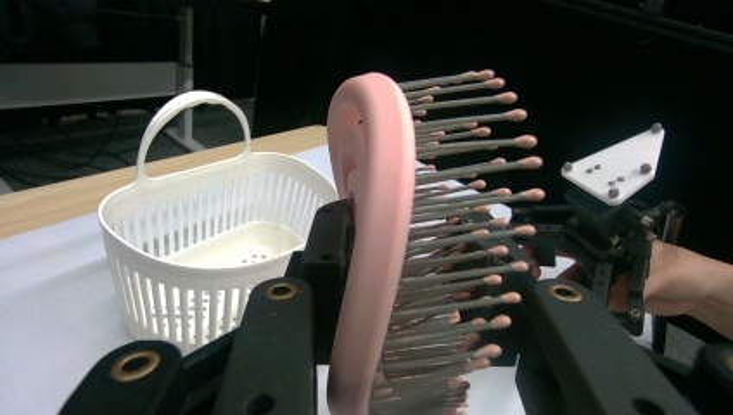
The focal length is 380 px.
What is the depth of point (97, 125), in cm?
178.1
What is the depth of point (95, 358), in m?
0.249
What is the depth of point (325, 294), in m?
0.076
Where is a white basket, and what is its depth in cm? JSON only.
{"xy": [206, 225], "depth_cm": 31.0}
